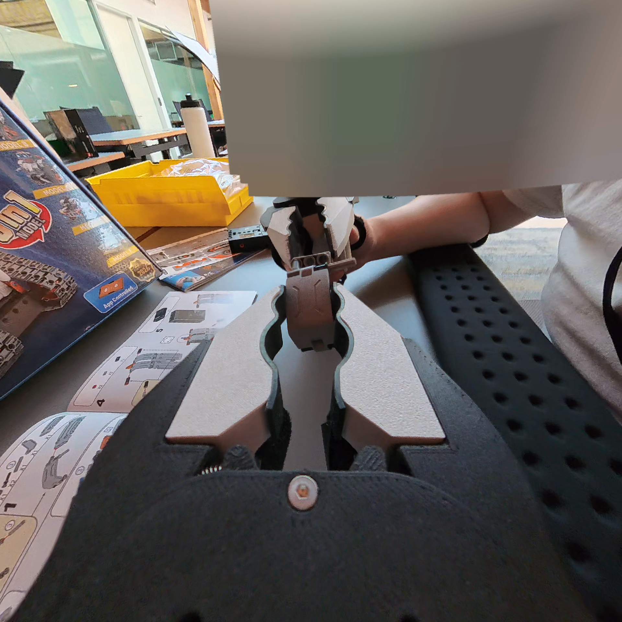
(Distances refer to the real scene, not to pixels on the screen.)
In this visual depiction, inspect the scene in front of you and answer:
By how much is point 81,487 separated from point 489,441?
0.300ft

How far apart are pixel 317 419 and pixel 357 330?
13.8 cm

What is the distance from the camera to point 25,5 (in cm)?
341.1

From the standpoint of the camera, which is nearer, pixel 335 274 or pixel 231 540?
pixel 231 540

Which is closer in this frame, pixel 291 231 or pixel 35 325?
pixel 291 231

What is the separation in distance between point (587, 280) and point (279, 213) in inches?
10.14

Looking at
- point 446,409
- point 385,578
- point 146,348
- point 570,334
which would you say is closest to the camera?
point 385,578

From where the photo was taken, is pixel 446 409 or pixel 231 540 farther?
pixel 446 409

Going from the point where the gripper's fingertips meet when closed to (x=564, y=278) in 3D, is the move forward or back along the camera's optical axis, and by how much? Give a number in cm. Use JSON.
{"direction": "forward", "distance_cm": 8.2}

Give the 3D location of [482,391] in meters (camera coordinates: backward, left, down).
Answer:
(-0.200, -0.131, 0.062)

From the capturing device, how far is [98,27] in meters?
4.29

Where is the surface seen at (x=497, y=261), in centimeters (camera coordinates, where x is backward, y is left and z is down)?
(-177.4, -126.5, -33.4)

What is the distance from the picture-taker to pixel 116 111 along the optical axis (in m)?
4.64

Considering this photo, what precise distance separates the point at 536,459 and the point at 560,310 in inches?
5.60

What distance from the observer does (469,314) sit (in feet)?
0.88

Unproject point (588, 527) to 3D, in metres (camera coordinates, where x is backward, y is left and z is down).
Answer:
(-0.134, -0.143, 0.112)

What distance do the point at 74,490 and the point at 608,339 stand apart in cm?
37.8

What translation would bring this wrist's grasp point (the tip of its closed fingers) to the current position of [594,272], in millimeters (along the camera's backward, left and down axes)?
(-50, -221, -15)

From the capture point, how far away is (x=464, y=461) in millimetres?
59

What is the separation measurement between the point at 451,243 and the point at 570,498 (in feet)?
1.04

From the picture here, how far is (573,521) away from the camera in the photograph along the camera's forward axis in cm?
13.7

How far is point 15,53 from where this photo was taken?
3.32 metres

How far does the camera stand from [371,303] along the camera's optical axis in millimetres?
325

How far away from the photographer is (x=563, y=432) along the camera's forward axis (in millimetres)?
172

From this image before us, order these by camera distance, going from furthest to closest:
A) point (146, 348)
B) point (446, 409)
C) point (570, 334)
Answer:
point (146, 348), point (570, 334), point (446, 409)

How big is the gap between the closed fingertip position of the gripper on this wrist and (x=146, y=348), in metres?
0.22

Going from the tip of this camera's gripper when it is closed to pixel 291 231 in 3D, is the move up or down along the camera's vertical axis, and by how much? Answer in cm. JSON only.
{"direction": "up", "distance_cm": 4.8}
